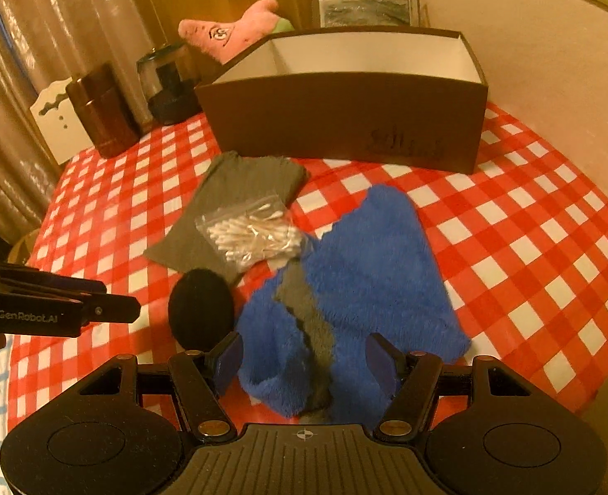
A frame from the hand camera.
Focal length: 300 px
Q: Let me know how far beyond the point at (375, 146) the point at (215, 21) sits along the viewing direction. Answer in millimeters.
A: ~184 millimeters
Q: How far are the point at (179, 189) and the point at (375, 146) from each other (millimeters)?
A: ~272 millimeters
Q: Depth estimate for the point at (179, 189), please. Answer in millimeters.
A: ~413 millimeters
